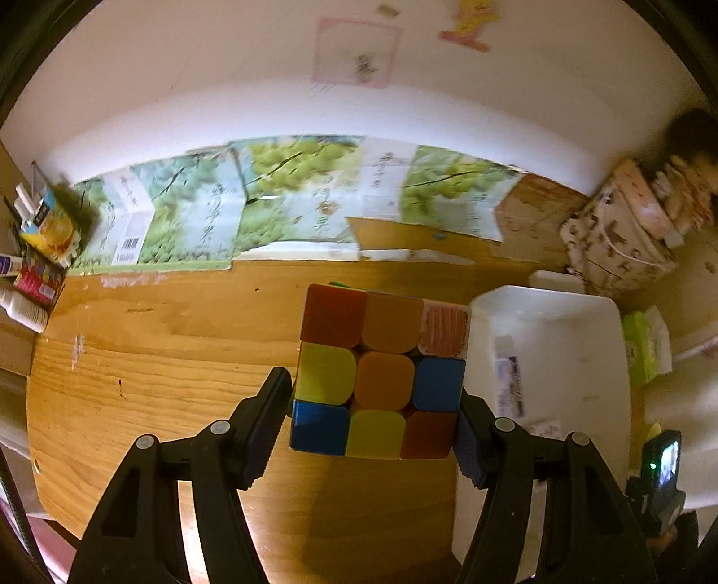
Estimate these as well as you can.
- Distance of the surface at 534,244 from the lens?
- Roughly 38.0 cm.
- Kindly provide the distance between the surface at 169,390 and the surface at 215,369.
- It comes to 6.6 cm.
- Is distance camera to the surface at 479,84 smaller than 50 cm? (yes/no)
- Yes
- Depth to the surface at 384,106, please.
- 22.9 cm.
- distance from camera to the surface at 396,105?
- The surface at 396,105 sits about 22.7 cm away.
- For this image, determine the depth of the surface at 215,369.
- Close to 25.9 cm.
